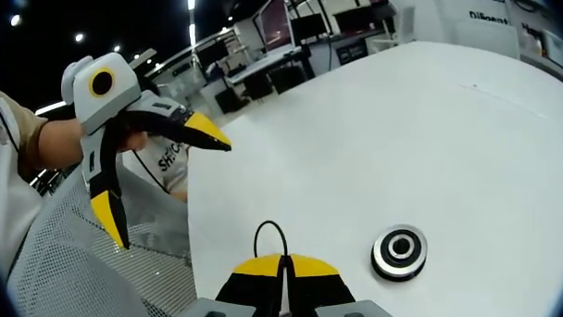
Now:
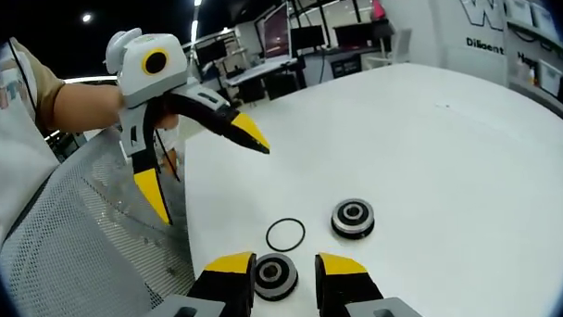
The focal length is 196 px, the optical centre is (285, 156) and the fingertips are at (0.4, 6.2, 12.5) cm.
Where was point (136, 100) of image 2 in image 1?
[93, 125]
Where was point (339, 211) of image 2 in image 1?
[382, 245]
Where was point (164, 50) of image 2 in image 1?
[108, 69]
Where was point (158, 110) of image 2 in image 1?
[121, 131]
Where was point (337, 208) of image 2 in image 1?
[380, 239]
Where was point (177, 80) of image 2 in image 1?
[128, 96]
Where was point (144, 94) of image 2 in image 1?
[99, 117]
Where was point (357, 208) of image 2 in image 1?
[404, 241]
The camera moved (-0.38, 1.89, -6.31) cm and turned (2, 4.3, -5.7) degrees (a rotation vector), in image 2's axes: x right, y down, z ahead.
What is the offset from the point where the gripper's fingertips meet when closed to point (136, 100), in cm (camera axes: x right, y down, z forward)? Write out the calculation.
Match in image 1: (93, 125)
Lens distortion: too large to triangulate
Estimated depth ≈ 15.0 cm
Right of the camera ≈ -15.1 cm
Down from the camera ≈ -5.6 cm
Offset = (right, down, depth) - fingertips = (-15.1, -5.6, 15.0) - (0.4, 6.2, 12.5) = (-15.5, -11.8, 2.5) cm
Between the fingers? no
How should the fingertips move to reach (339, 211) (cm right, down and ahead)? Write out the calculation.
Match in image 1: (382, 245)
Lens distortion: too large to triangulate
Estimated depth ≈ 18.6 cm
Right of the camera ≈ 5.4 cm
Down from the camera ≈ 5.6 cm
Offset = (right, down, depth) - fingertips = (5.4, 5.6, 18.6) - (0.4, 6.2, 12.5) = (5.0, -0.6, 6.1) cm
Between the fingers? no
